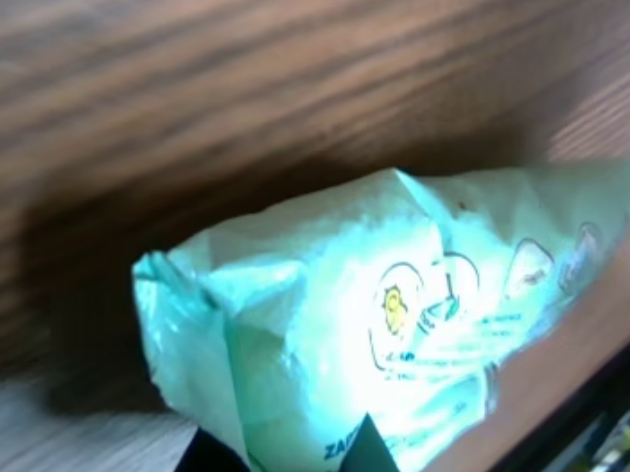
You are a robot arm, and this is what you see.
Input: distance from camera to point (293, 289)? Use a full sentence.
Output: In camera coordinates, point (293, 289) has a depth of 6.8cm.
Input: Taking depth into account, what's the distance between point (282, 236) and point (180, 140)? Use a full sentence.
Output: The distance of point (282, 236) from point (180, 140) is about 1.7cm.
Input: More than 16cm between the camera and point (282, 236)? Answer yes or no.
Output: no
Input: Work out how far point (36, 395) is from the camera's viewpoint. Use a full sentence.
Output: In camera coordinates, point (36, 395) has a depth of 8.1cm.
